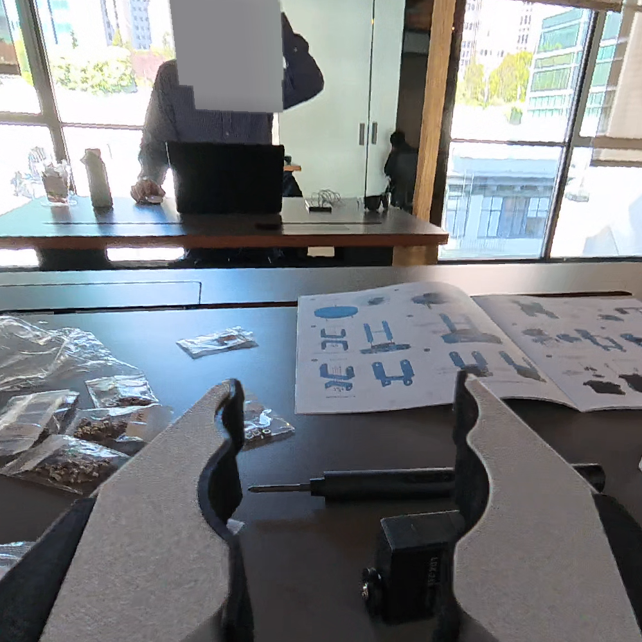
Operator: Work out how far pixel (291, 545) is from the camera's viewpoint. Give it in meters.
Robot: Roughly 0.229 meters.
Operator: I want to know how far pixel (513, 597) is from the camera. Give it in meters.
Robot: Roughly 0.065 meters.
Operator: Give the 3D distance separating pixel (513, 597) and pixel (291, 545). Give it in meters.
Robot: Roughly 0.182 meters.
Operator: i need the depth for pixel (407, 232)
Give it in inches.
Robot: Roughly 58.0 inches.
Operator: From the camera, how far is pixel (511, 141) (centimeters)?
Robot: Roughly 386.8 centimeters.
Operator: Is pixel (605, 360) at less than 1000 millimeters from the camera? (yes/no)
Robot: Yes.
